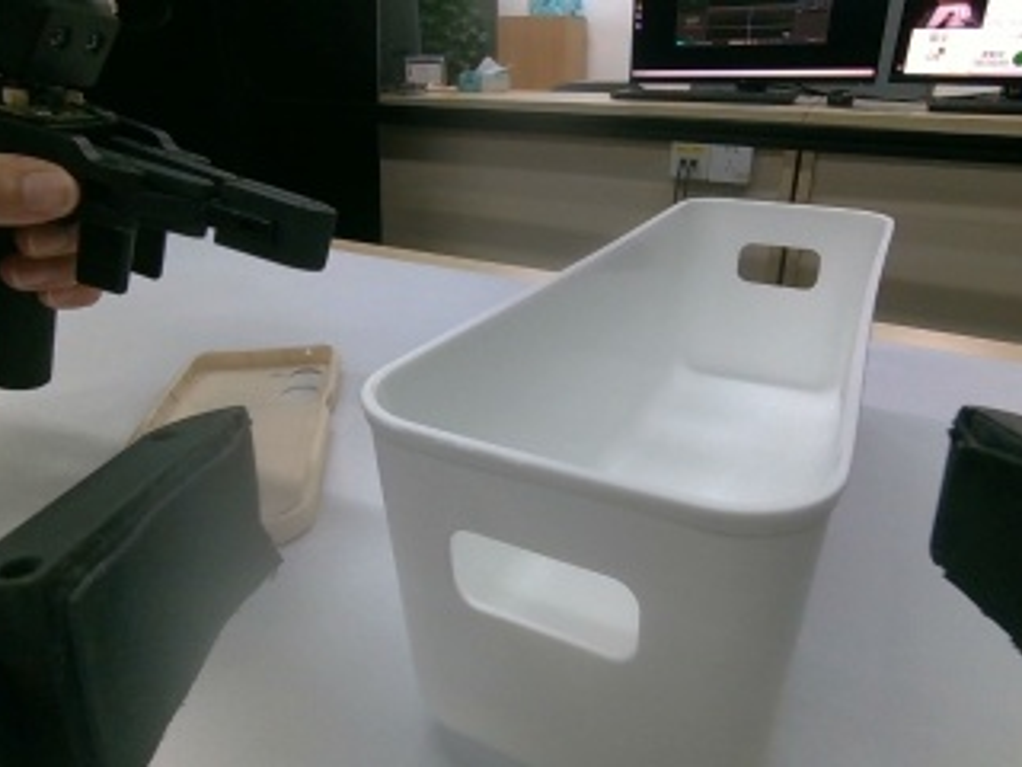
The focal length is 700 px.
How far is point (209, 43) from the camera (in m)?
1.471
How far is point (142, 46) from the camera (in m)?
1.478
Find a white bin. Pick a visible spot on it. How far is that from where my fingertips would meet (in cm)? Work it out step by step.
Where the fingertips would meet: at (586, 422), depth ≈ 11.2 cm
White bin: at (614, 426), depth ≈ 30.6 cm
Forward = object depth − fingertip depth = 30.6 − 11.2 = 19.4 cm
Right of the fingertips ≈ 2.8 cm
Down from the fingertips ≈ 1.3 cm
Straight-line distance = √(forward² + right² + down²) = √(19.4² + 2.8² + 1.3²) = 19.6 cm
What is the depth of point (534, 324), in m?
0.216
